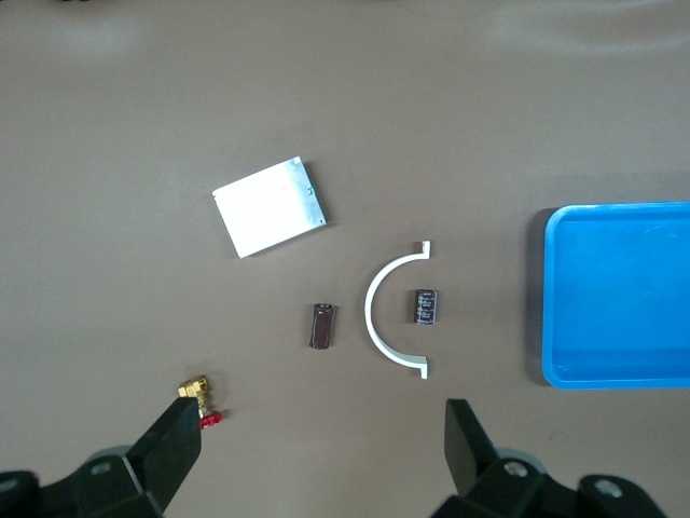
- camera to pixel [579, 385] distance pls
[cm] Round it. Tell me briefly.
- Along the camera's viewing axis, pixel [579, 385] is 60 cm out.
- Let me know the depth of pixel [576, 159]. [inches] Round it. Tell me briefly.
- From the viewpoint of this photo, pixel [576, 159] is 23 in away.
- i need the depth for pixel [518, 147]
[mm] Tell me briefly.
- The range from the camera to pixel [518, 147] is 592 mm.
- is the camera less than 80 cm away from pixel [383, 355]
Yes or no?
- yes
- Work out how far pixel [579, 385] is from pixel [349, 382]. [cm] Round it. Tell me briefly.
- The segment joining pixel [579, 385] and pixel [349, 382] has a length of 33 cm.
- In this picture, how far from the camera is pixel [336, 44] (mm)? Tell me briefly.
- The depth of pixel [336, 44] is 582 mm.
